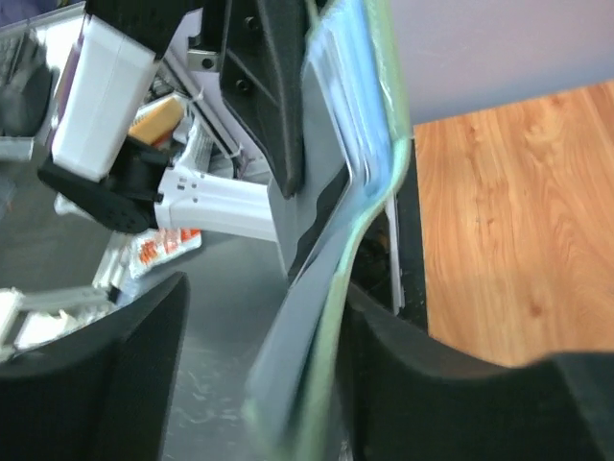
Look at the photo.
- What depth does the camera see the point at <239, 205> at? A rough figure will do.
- Estimated at 45 cm.
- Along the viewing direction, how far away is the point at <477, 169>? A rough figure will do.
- 61 cm, roughly.
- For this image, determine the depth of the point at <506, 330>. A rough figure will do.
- Maybe 47 cm.
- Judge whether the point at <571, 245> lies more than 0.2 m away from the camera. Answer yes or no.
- yes
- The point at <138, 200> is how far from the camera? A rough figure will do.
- Roughly 42 cm from the viewpoint.
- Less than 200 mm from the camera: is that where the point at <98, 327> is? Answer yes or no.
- yes
